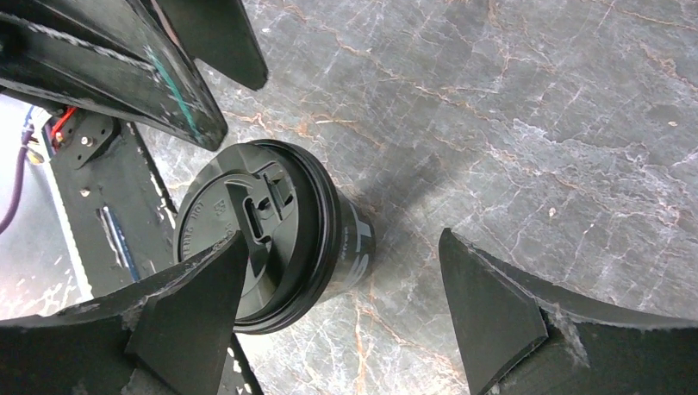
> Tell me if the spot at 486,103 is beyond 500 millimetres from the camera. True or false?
false
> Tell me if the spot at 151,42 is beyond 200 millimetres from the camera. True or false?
false
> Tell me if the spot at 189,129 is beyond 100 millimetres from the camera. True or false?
true
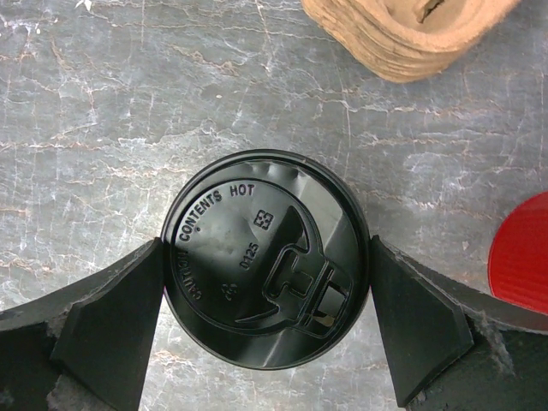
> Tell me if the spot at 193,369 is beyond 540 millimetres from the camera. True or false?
false
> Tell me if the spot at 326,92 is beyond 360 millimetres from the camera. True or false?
false
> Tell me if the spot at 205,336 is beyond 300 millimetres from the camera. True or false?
false
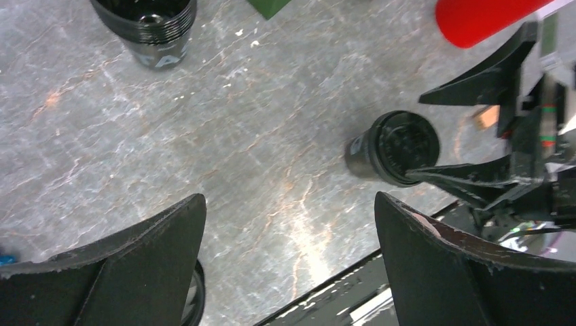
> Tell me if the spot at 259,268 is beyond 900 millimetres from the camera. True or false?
false
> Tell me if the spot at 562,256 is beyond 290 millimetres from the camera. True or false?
true
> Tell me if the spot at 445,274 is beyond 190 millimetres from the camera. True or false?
false
